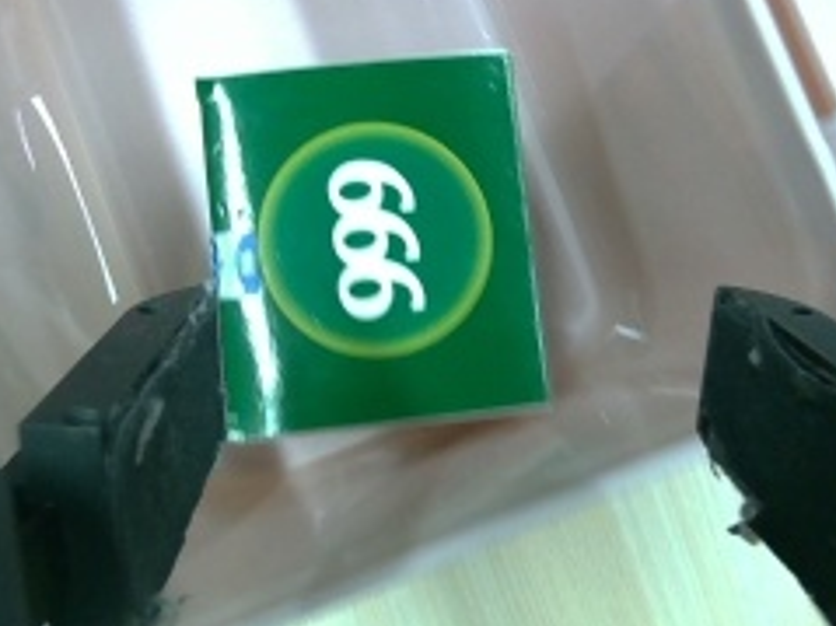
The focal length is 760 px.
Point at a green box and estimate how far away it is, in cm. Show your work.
Location: (362, 152)
Edges: (355, 64), (390, 422)
Size in pixels = sqrt((390 - 355)^2 + (422 - 64)^2) = 360 px
Actual size ≈ 8.6 cm
Distance = focal length * actual size / size in pixels = 760 * 8.6 / 360 = 18.2 cm
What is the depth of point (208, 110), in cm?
18.3
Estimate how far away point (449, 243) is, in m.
0.18
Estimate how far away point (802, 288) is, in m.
0.15
